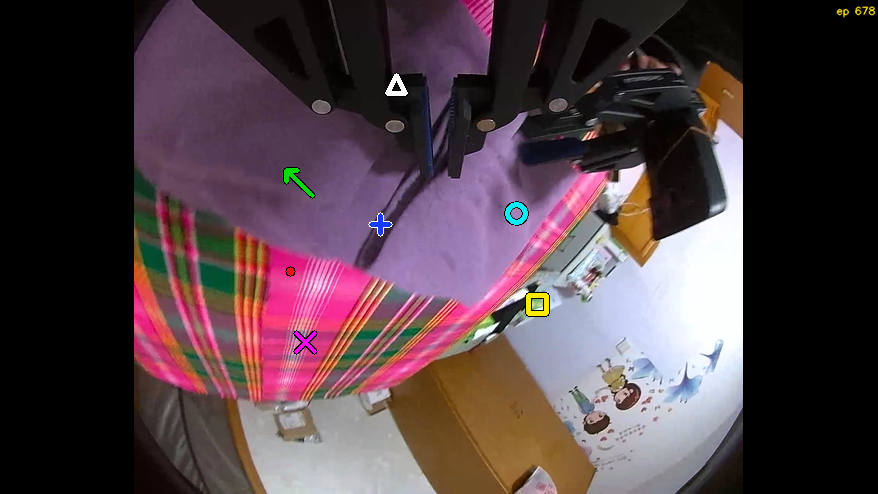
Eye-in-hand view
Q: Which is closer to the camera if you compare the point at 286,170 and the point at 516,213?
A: The point at 286,170.
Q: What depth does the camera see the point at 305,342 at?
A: 23.3 cm.
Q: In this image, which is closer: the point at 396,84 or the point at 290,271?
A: The point at 396,84.
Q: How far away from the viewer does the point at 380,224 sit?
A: 15.3 cm.
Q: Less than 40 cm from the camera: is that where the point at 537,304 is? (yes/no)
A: No.
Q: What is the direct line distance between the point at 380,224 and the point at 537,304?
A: 99.9 cm.
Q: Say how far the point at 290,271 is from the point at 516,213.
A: 20.2 cm.
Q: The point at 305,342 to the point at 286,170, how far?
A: 23.2 cm.
